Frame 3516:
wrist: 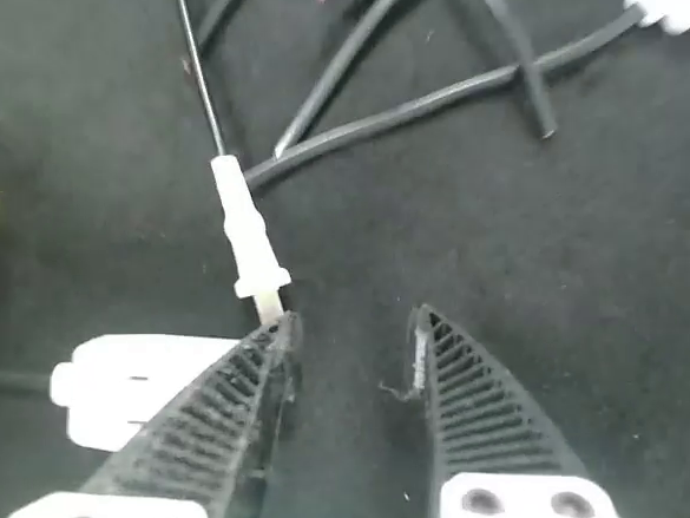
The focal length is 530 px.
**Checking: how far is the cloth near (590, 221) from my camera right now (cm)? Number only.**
16.5

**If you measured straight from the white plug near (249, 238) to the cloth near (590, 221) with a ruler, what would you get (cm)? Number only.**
10.4

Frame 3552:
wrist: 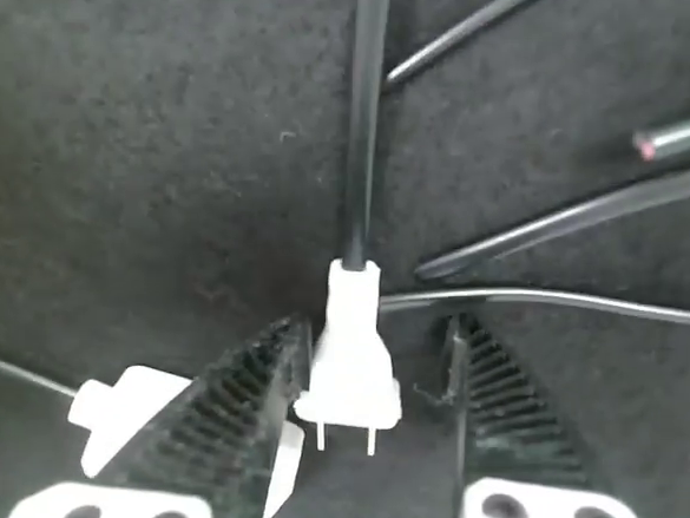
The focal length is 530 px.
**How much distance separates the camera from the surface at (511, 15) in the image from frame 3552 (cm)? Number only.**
8.8

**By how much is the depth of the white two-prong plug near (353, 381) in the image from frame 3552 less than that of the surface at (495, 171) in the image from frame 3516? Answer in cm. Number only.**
4.0

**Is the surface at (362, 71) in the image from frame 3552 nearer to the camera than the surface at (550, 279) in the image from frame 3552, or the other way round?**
surface at (362, 71) in the image from frame 3552

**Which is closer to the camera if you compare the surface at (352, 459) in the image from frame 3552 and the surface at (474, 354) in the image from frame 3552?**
surface at (474, 354) in the image from frame 3552

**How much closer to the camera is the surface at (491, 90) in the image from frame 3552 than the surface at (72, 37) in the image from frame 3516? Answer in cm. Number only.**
6.4

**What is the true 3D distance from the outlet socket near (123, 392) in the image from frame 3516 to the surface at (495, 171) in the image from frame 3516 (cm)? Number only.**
12.9

